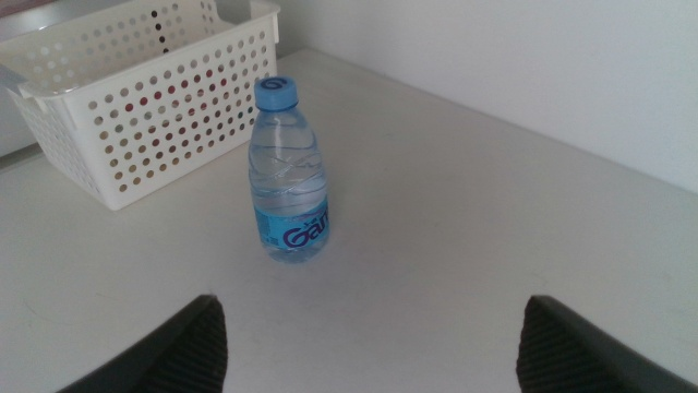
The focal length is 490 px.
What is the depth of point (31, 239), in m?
0.49
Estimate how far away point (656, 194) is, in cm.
51.1
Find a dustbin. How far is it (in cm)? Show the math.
Pixel: (143, 98)
Opposite edges: (33, 133), (275, 59)
Apparent size = √((275 − 33)² + (133 − 59)²) = 253 px
Real size ≈ 26.8 cm
Distance from the camera = focal length × real size ÷ apparent size = 490 × 26.8 ÷ 253 = 51.9 cm
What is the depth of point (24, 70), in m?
0.54
